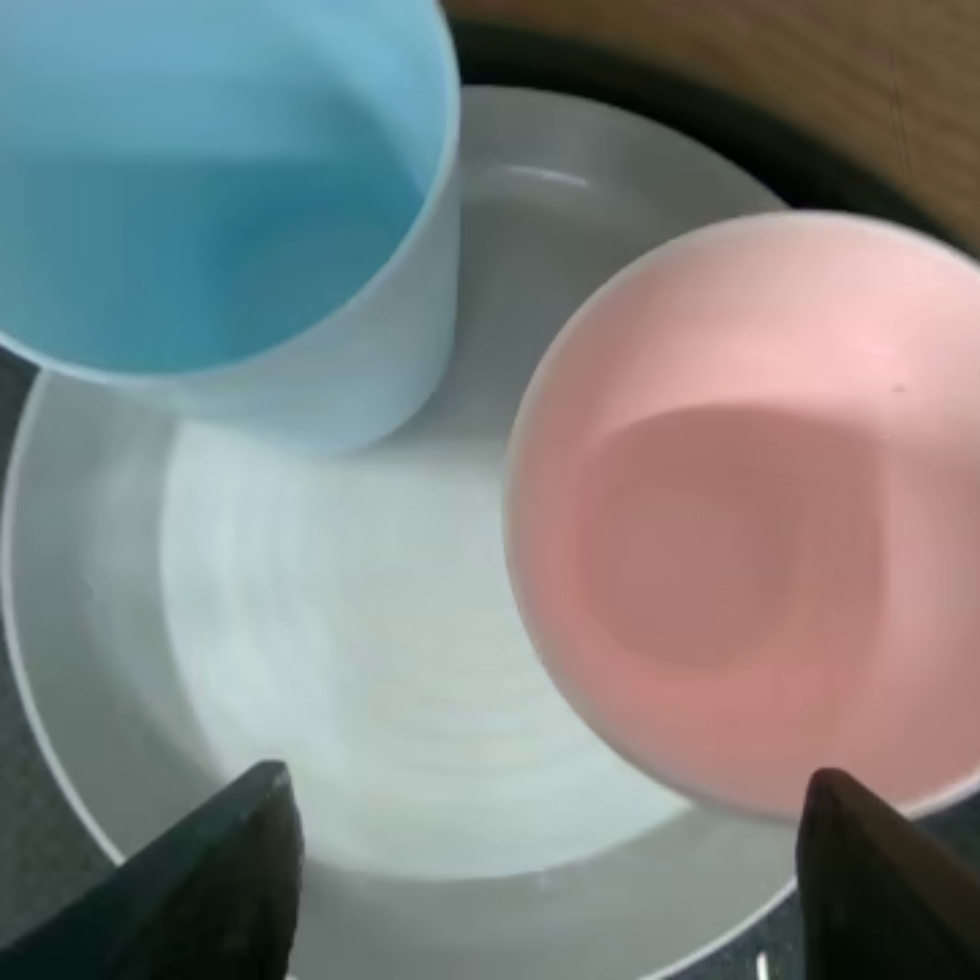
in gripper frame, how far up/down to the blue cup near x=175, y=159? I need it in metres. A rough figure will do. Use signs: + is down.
-0.06
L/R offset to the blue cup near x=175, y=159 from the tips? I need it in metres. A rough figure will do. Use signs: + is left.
0.07
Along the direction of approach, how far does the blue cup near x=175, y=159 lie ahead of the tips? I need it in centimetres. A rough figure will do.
10
